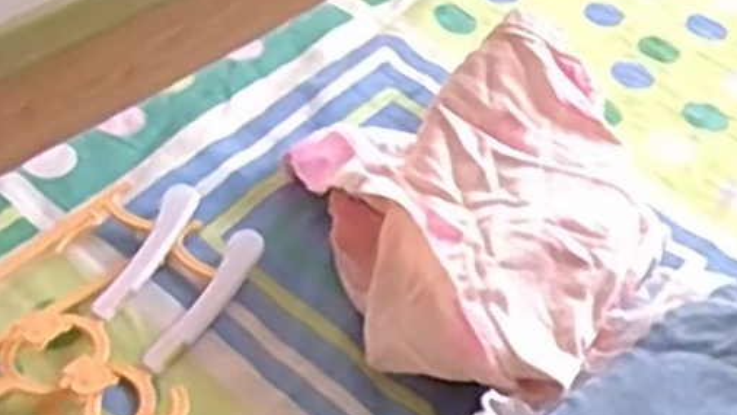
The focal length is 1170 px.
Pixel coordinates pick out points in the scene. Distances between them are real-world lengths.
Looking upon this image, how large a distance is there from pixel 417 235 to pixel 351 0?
315 mm

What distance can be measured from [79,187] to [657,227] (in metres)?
0.350

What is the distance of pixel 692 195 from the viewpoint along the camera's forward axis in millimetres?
758

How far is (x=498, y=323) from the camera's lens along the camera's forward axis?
58.5cm

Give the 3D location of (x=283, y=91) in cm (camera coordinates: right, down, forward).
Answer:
(-5.8, -8.0, 79.6)

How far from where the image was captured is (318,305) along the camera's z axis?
2.146 ft

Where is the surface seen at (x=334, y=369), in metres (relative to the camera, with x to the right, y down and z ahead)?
(-0.018, 0.086, 0.627)

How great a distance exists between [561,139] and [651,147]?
4.66 inches

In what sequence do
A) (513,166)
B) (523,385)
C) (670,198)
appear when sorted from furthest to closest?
(670,198), (513,166), (523,385)

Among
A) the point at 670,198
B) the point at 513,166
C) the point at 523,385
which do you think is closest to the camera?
the point at 523,385

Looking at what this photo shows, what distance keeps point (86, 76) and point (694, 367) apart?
44.95 inches

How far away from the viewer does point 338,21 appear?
86.1 centimetres

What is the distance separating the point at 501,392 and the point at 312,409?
0.099 m

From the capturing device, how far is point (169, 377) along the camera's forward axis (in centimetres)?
60.8

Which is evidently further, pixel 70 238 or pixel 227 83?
pixel 227 83

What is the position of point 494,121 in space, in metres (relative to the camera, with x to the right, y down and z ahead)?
(0.074, -0.051, 0.687)

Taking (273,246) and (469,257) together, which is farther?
(273,246)

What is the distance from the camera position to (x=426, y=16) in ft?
2.853

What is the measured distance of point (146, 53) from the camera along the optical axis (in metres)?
1.605

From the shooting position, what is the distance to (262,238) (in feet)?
2.204

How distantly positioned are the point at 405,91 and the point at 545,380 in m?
0.293

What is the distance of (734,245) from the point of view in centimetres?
72.7

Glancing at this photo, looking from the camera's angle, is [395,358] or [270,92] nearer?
[395,358]
